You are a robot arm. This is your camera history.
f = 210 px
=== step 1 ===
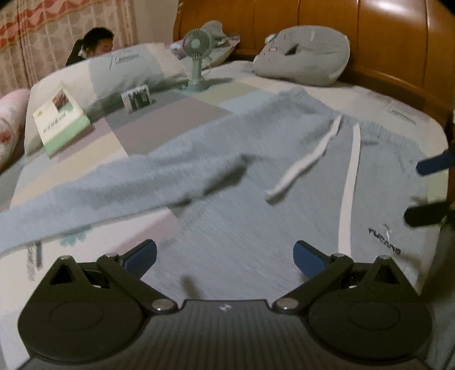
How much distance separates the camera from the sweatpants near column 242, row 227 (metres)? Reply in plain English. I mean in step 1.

That's 0.219 m.

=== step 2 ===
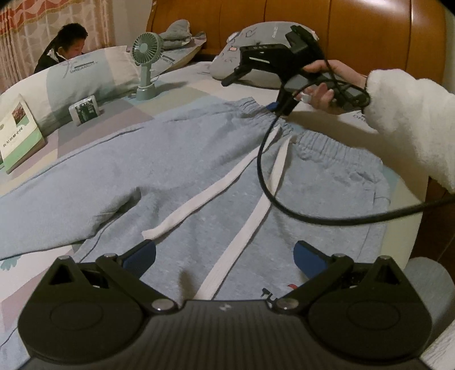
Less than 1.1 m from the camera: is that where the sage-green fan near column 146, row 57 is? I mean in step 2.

yep

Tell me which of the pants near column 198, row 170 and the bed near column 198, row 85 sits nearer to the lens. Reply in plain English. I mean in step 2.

Looks like the pants.

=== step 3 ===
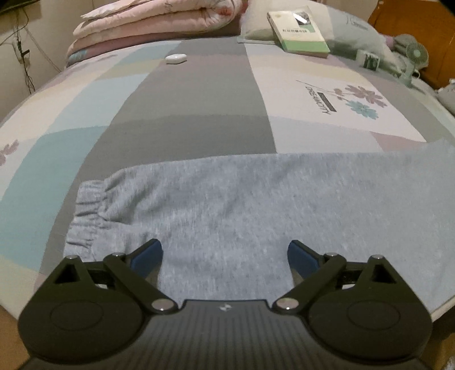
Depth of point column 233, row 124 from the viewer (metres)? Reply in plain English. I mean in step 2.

Roughly 0.353 m from the viewpoint.

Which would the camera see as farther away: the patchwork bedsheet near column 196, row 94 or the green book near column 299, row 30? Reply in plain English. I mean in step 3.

That would be the green book.

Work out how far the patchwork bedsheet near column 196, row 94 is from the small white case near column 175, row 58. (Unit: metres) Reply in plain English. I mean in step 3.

Close to 0.226 m.

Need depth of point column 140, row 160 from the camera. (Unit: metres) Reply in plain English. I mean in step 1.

Estimated at 0.308 m.

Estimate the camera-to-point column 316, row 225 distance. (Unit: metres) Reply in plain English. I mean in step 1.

That's 0.207 m.

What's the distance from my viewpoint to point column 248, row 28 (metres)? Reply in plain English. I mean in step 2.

I'd estimate 0.583 m.

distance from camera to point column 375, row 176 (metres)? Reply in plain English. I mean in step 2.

Approximately 0.223 m.

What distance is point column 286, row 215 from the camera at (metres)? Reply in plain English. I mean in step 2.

It's roughly 0.220 m from the lens.

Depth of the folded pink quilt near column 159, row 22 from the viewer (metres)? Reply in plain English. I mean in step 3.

0.665 m.

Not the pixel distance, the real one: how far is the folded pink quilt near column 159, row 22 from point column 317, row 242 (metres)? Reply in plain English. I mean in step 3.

roughly 0.997 m

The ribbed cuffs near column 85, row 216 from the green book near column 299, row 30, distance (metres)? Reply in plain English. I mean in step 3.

I get 0.809 m.

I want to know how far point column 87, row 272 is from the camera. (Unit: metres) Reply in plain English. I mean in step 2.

Maybe 0.076 m.

